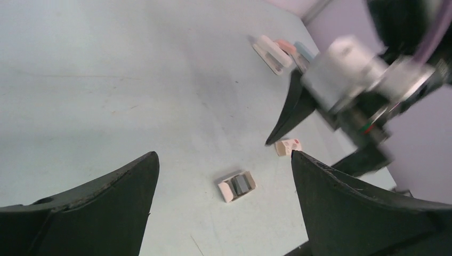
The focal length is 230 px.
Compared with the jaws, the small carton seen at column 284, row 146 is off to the right.
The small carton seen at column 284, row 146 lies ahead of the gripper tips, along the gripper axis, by 0.171 m.
